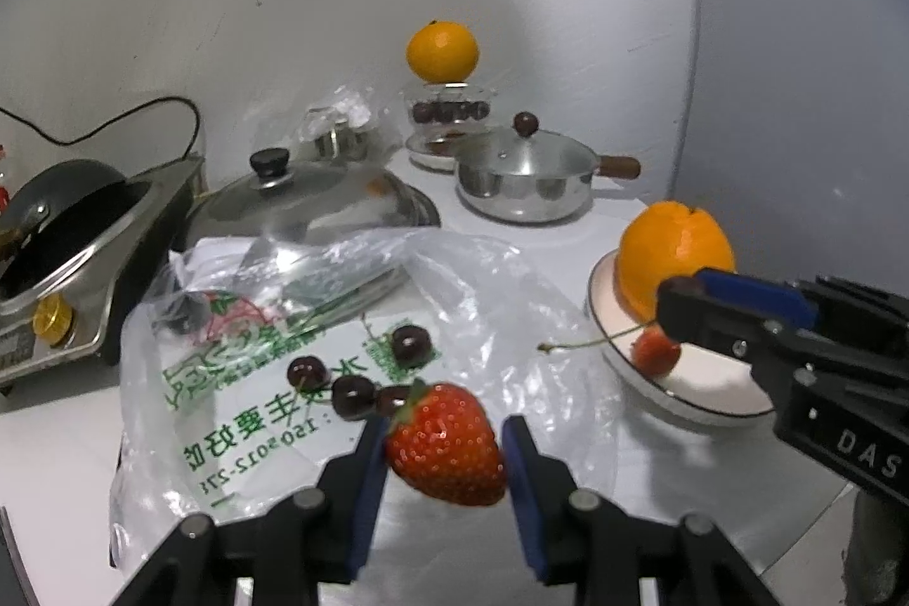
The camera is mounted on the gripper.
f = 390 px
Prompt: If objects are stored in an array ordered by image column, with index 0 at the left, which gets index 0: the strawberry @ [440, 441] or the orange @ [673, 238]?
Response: the strawberry

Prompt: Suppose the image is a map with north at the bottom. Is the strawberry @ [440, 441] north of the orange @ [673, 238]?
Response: yes

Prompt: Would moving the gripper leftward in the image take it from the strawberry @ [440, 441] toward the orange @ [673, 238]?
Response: no

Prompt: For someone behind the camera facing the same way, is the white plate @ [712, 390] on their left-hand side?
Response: no

